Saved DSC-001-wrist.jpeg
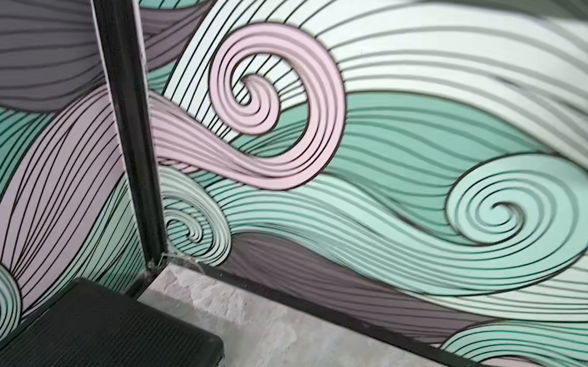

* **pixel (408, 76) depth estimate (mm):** 353
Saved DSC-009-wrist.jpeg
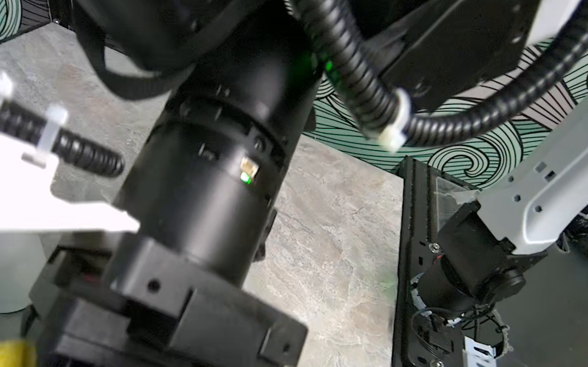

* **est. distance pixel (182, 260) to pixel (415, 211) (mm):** 557
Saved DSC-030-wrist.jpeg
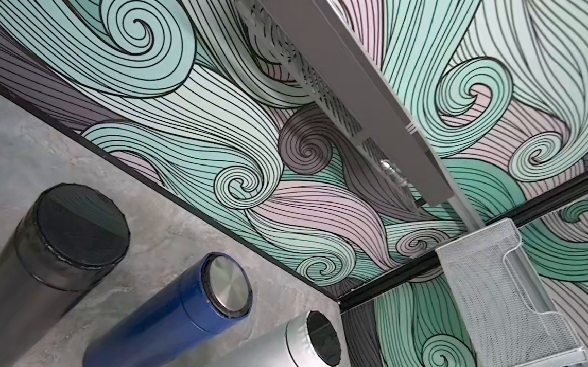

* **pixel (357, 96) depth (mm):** 418
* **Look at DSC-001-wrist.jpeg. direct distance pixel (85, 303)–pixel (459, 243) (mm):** 432
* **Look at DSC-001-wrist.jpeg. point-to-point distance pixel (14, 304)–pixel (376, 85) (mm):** 435
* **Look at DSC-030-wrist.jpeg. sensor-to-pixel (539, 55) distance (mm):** 592
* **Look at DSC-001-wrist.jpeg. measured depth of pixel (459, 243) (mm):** 406
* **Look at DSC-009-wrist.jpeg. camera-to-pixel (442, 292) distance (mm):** 408
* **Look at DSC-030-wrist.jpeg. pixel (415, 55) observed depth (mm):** 576
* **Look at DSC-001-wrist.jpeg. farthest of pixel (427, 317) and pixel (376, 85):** pixel (427, 317)
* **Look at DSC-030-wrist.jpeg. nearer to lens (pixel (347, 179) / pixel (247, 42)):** pixel (247, 42)
